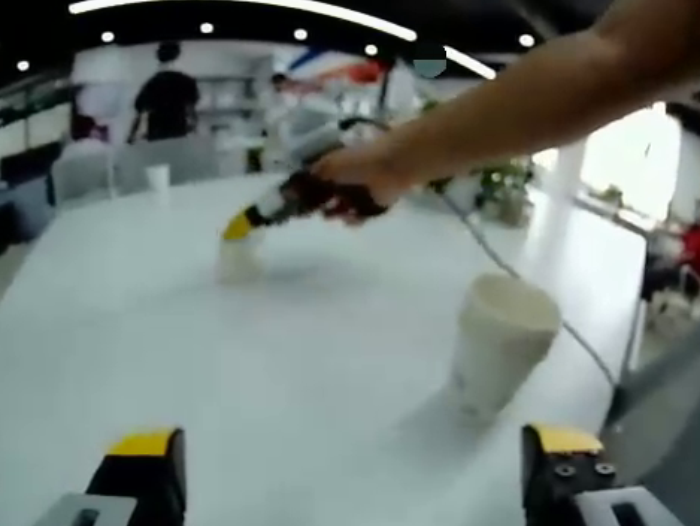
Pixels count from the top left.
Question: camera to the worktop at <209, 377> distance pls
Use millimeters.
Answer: Estimated at 242 millimeters.

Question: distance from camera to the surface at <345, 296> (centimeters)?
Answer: About 38.7 centimeters from the camera.

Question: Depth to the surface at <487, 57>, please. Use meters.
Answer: It's about 4.409 meters away.

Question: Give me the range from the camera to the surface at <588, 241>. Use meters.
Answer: Close to 0.849 meters.

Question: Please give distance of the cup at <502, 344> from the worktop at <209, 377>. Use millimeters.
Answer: It comes to 230 millimeters.

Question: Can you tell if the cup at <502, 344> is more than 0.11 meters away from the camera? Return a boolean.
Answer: true

